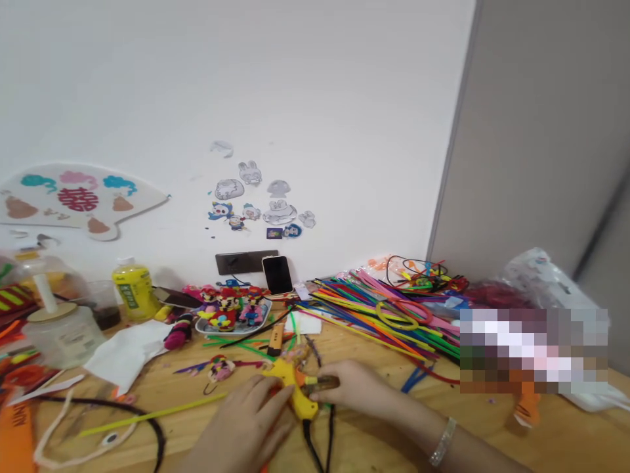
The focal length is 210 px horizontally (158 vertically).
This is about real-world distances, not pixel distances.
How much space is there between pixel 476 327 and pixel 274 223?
1.832 ft

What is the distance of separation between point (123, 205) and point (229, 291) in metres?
0.37

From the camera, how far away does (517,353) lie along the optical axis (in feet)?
1.27

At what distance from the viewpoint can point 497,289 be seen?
1.557 ft

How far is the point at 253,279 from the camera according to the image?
65.4cm

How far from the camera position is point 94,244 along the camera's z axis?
19.91 inches

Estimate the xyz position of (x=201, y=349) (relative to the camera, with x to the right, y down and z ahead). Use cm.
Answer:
(-22.2, 29.3, 41.1)

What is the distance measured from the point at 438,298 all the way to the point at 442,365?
203 millimetres

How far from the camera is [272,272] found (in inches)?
23.46

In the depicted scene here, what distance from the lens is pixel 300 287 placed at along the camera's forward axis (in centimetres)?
62.6

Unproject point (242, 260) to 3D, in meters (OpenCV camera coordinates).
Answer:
(-0.205, 0.090, 0.591)

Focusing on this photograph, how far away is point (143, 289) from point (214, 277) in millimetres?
161

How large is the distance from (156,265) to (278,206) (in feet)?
1.28

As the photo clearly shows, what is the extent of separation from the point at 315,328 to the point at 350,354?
9.5 cm

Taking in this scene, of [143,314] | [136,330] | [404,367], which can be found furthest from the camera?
[143,314]

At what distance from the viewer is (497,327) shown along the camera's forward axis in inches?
16.12

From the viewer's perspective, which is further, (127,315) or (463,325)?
(127,315)

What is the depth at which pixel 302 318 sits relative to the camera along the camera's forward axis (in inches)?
19.06

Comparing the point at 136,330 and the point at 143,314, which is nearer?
the point at 136,330

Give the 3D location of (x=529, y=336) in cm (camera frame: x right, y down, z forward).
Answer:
(37.9, 23.5, 37.5)

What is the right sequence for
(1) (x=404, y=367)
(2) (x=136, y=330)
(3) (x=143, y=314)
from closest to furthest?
(1) (x=404, y=367) → (2) (x=136, y=330) → (3) (x=143, y=314)

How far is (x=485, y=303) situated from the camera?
0.49m

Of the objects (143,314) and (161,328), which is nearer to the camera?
(161,328)
